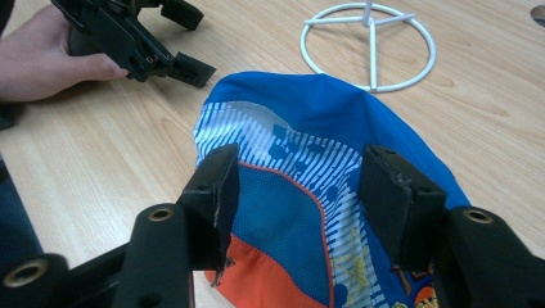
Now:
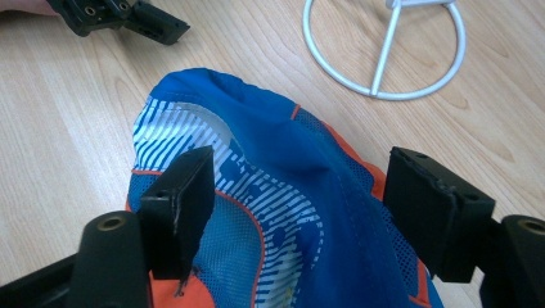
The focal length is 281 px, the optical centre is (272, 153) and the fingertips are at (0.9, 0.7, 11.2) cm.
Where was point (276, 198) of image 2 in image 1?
[321, 165]
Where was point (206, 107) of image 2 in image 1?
[251, 101]
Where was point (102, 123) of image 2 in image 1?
[156, 154]
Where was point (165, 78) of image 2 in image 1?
[218, 84]
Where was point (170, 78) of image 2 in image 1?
[222, 83]
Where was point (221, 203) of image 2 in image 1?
[275, 180]
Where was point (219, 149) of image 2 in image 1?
[264, 137]
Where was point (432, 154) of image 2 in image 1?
[438, 124]
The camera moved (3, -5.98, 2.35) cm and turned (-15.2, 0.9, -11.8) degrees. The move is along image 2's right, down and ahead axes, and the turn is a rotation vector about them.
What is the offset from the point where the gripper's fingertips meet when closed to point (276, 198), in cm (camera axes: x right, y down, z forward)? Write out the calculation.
In image 1: (321, 165)
Lens distortion: small
Corrected for the turn = (321, 165) rotated by (15.2, -0.9, 11.8) degrees = (322, 100)
Shift in y = 100 − 198 = -98 px
Pixels from centre = 100 − 153 = -53 px
Depth = (focal length × move down − pixels from centre × move ahead) ÷ shift = (281 × (-5.98) − (-53) × 2.35) ÷ (-98) = (-1680.38 − (-124.55)) ÷ (-98) = -1555.83 ÷ (-98) = 15.9 cm
Right of the camera = (x − centre x) × depth ÷ focal length = (276 − 272) × 15.9 ÷ 281 = 0.2 cm
Down from the camera = (y − centre y) × depth ÷ focal length = (198 − 153) × 15.9 ÷ 281 = 2.5 cm
From the fingertips = (right, down, depth) − fingertips = (0.2, 2.5, 15.9) − (0.9, 0.7, 11.2) = (-0.7, 1.8, 4.7) cm
Would closing now pinch that exact spot? no
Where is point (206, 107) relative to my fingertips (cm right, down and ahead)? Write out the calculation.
In image 1: (251, 101)
Lens distortion: small
Corrected for the turn = (251, 101) rotated by (15.2, -0.9, 11.8) degrees = (265, 14)
Shift in y = 14 − 107 = -93 px
Pixels from centre = 14 − 153 = -139 px
Depth = (focal length × move down − pixels from centre × move ahead) ÷ shift = (281 × (-5.98) − (-139) × 2.35) ÷ (-93) = (-1680.38 − (-326.65)) ÷ (-93) = -1353.73 ÷ (-93) = 14.6 cm
Right of the camera = (x − centre x) × depth ÷ focal length = (206 − 272) × 14.6 ÷ 281 = -3.4 cm
Down from the camera = (y − centre y) × depth ÷ focal length = (107 − 153) × 14.6 ÷ 281 = -2.4 cm
From the fingertips = (right, down, depth) − fingertips = (-3.4, -2.4, 14.6) − (0.9, 0.7, 11.2) = (-4.3, -3.1, 3.4) cm
Would closing now pinch that exact spot? no
